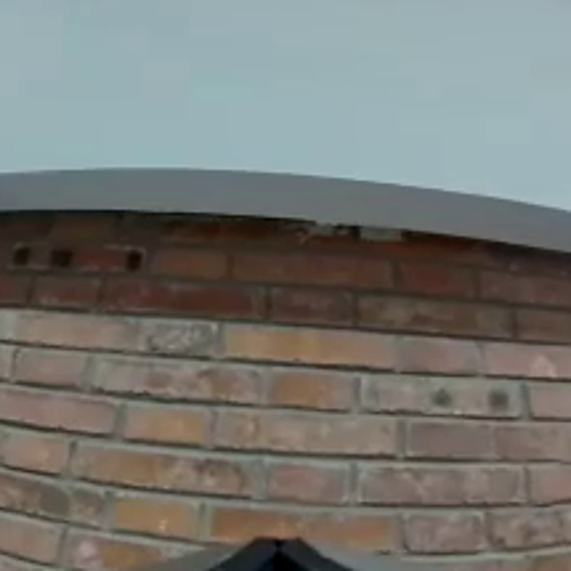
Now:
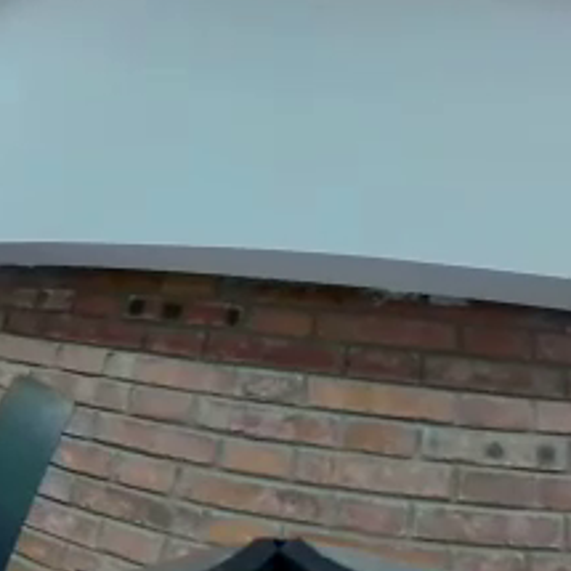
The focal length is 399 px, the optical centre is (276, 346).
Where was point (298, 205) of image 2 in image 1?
[208, 121]
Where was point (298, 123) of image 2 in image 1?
[211, 40]
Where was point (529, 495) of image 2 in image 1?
[484, 445]
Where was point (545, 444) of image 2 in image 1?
[497, 389]
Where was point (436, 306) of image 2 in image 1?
[368, 241]
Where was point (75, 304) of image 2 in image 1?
out of view
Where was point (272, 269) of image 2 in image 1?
[177, 198]
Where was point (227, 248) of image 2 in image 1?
[122, 170]
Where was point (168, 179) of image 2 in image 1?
[58, 101]
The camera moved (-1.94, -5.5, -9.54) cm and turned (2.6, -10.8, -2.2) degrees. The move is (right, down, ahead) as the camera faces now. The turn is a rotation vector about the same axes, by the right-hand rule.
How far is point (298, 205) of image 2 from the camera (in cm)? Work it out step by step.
In image 1: (208, 121)
Lens distortion: too large to triangulate
Estimated depth ≈ 58.4 cm
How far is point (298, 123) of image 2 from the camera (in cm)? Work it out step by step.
In image 1: (211, 40)
Lens distortion: too large to triangulate
Estimated depth ≈ 64.5 cm
